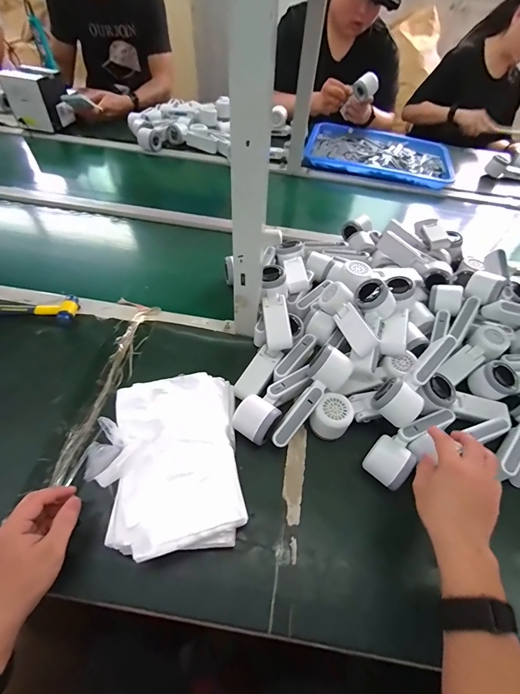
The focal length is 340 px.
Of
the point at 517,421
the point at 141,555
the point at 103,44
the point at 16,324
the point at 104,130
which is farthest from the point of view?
the point at 103,44

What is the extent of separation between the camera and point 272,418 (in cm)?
47.9

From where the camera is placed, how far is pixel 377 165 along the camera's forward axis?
1.06 metres

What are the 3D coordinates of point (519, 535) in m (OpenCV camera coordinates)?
(0.385, 0.281, 0.494)

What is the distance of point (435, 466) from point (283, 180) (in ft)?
3.21

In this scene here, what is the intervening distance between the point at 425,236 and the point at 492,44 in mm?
1126

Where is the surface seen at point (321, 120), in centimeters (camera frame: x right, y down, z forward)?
(22.5, -81.6, 122.5)

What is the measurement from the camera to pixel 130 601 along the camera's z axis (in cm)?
39.6

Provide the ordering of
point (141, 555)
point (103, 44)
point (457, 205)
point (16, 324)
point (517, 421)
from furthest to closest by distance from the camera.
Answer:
point (103, 44) > point (457, 205) > point (16, 324) > point (517, 421) > point (141, 555)

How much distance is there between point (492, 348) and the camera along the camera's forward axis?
583 millimetres

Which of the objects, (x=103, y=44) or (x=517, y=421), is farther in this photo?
(x=103, y=44)

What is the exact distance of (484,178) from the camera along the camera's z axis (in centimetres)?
114.7

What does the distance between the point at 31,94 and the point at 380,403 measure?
130.8 centimetres

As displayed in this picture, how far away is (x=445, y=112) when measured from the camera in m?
1.31

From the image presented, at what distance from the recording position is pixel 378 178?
1046 mm

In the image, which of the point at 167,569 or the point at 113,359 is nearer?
the point at 167,569

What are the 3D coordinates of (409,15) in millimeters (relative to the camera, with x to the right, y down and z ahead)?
(913, -2006, 2032)

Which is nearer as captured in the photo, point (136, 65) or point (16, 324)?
point (16, 324)

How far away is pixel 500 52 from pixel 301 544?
5.999 feet

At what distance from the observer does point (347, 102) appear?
109.0 cm

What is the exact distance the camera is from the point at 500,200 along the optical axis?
3.320 feet

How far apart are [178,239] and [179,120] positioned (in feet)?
1.88

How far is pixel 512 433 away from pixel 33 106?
58.21 inches
